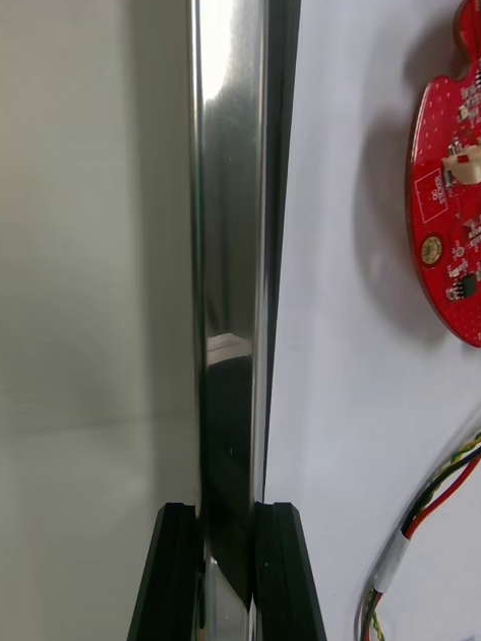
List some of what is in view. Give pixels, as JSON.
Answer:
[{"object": "metal tray", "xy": [229, 199]}]

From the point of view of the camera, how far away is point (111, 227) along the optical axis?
8.4 cm

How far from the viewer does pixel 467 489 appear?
0.14 meters

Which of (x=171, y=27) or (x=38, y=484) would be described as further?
(x=38, y=484)

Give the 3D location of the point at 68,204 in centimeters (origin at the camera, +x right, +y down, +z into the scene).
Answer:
(-3.5, -2.4, 8.0)

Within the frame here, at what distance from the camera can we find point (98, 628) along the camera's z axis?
121 millimetres

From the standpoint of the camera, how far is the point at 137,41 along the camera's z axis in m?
0.07

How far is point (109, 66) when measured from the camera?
0.07 meters

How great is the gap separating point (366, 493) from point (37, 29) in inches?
5.79

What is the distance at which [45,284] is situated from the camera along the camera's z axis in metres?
0.08

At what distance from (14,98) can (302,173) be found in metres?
0.06

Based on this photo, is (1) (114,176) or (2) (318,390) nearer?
(1) (114,176)

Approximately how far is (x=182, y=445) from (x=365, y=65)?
10.1cm

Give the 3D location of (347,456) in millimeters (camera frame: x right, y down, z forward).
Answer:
(33, 42, 124)

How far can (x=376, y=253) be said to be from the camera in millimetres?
103

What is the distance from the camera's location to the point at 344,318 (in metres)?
0.11

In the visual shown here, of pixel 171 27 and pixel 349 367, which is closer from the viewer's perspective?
pixel 171 27

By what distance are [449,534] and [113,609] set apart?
0.12 metres
